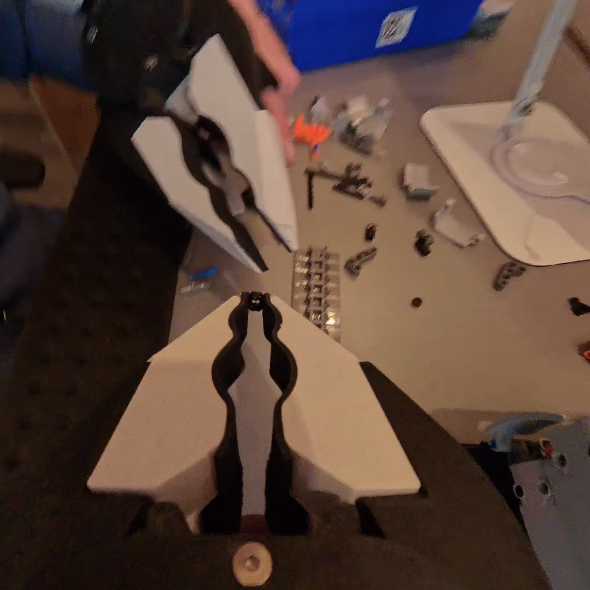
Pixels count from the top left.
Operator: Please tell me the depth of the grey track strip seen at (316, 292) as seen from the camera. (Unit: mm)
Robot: The camera is 280 millimeters from the grey track strip seen at (316, 292).
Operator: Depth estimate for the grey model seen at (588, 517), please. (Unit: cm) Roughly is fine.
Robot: 13 centimeters.
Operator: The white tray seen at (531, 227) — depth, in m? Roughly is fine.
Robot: It's 0.35 meters away.
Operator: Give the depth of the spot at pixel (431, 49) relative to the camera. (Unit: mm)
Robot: About 525 millimeters from the camera.
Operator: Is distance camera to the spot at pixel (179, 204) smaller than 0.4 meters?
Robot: Yes
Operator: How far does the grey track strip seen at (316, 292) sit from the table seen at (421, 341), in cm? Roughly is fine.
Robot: It comes to 9 centimeters.
